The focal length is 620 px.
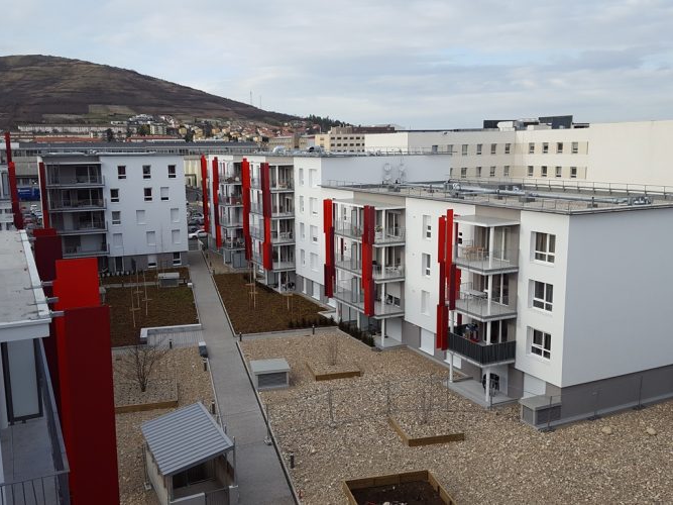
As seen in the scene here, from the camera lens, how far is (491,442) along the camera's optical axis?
2149cm

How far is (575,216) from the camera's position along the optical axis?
73.1ft

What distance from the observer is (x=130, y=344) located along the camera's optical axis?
32.8m

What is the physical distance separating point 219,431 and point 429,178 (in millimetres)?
29734

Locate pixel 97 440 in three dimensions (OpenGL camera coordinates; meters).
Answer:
(-3.69, -2.90, -9.52)

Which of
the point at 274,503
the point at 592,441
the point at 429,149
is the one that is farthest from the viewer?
the point at 429,149

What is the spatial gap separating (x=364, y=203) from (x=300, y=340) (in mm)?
8282

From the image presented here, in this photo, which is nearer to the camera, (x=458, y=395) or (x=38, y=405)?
(x=38, y=405)

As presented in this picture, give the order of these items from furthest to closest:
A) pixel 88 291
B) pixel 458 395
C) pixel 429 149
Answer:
pixel 429 149, pixel 458 395, pixel 88 291

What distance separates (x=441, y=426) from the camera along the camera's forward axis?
22628 mm

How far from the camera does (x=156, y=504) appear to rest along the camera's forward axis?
18.0 m

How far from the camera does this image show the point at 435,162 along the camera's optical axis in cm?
4438

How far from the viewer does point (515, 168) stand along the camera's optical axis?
63858mm

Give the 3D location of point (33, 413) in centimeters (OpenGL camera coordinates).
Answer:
(-500, -266, -1020)

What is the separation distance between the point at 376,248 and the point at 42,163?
2874cm

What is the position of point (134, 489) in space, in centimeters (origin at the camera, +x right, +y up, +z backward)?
(-614, -720, -1878)

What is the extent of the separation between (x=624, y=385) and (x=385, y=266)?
13.2 meters

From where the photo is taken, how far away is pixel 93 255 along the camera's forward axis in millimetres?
49828

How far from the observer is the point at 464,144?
6179cm

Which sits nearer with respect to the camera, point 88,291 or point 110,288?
point 88,291

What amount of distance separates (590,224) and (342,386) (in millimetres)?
12119

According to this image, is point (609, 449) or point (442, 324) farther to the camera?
point (442, 324)

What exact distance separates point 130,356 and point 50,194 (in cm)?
2535
